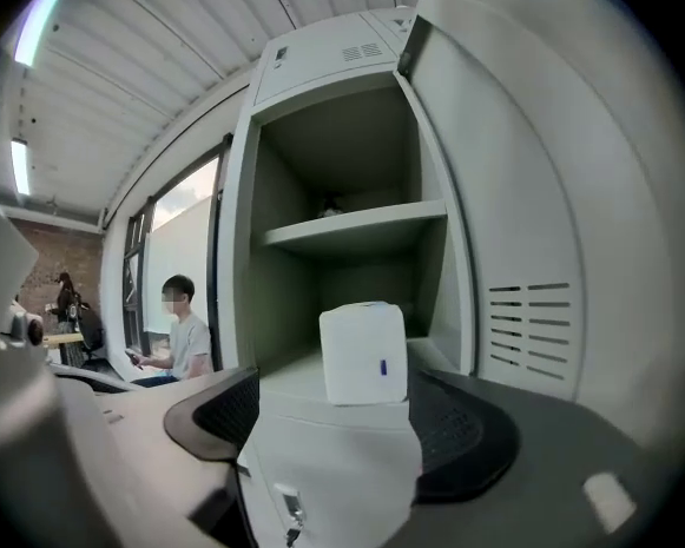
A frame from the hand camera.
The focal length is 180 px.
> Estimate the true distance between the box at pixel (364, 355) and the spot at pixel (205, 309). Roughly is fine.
140 cm
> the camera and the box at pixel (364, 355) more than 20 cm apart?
no
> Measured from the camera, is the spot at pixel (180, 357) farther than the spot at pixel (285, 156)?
yes
